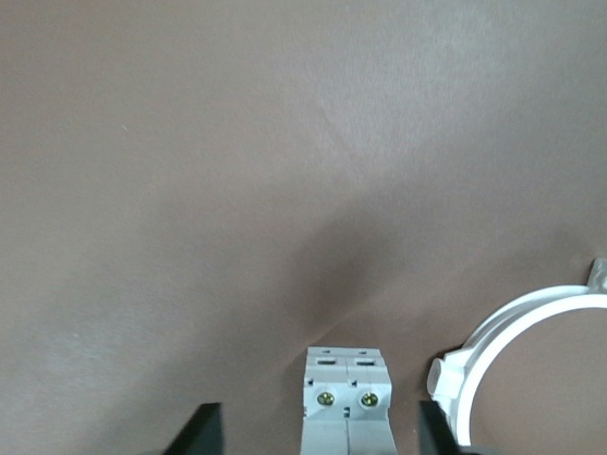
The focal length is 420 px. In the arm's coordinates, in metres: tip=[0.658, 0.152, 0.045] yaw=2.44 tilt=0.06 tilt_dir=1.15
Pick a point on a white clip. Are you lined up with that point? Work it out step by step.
White clip: at (520, 331)
Where the gripper would land: (320, 408)
Offset right in the picture ≈ 0.095 m
Offset up in the picture ≈ 0.019 m
Picture right, in the arm's axes = (cos(yaw), sin(yaw)) = (cos(2.44), sin(2.44)) = (-0.764, 0.645)
Picture up, in the arm's axes = (-sin(yaw), cos(yaw)) = (-0.645, -0.764)
Move = offset right * picture right + offset up * picture up = 0.095 * (-0.764, 0.645) + 0.019 * (-0.645, -0.764) = (-0.085, 0.047) m
New position = tip + move = (0.658, 0.152) + (-0.085, 0.047) = (0.573, 0.199) m
Length of the move = sqrt((-0.085)^2 + 0.047^2) = 0.097 m
Lined up (within 0.02 m)? 0.097 >= 0.02, so no
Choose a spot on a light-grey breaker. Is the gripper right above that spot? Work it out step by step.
Light-grey breaker: at (349, 440)
Where the gripper would land: (320, 408)
Offset right in the picture ≈ 0.012 m
Offset up in the picture ≈ -0.006 m
Picture right, in the arm's axes = (cos(yaw), sin(yaw)) = (cos(2.44), sin(2.44)) = (-0.764, 0.645)
Picture up, in the arm's axes = (-sin(yaw), cos(yaw)) = (-0.645, -0.764)
Move = offset right * picture right + offset up * picture up = 0.012 * (-0.764, 0.645) + (-0.006) * (-0.645, -0.764) = (-0.005, 0.012) m
New position = tip + move = (0.658, 0.152) + (-0.005, 0.012) = (0.653, 0.164) m
Length of the move = sqrt((-0.005)^2 + 0.012^2) = 0.013 m
Lined up (within 0.02 m)? 0.013 < 0.02, so yes
